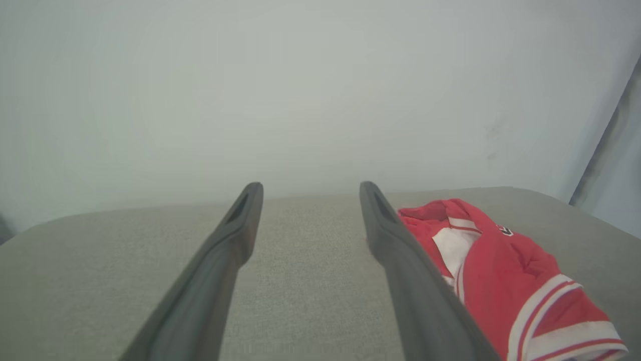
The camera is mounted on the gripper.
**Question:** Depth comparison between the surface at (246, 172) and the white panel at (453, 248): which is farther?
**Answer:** the surface at (246, 172)

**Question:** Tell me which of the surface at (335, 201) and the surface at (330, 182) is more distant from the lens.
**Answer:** the surface at (330, 182)

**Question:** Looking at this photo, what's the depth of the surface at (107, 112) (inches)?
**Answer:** 19.9 inches

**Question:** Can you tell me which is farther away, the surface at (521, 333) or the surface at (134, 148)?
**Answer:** the surface at (134, 148)

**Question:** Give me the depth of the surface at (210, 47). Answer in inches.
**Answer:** 19.7 inches

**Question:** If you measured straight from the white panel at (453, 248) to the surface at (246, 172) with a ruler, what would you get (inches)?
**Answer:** 19.5 inches

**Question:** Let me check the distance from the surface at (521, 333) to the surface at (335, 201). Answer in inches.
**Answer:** 12.6 inches

